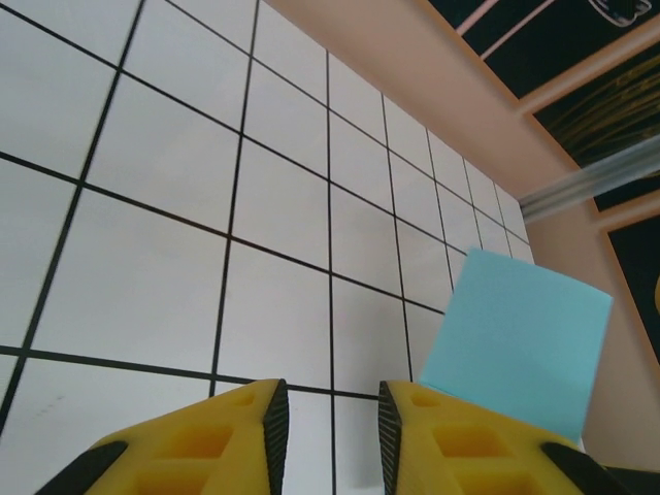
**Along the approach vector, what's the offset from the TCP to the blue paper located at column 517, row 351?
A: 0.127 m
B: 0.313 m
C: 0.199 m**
A: 0.127 m

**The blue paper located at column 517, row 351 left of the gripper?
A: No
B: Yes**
A: No

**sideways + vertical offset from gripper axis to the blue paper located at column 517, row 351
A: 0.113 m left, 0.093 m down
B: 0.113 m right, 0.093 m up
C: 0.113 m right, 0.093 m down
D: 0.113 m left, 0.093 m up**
C: 0.113 m right, 0.093 m down

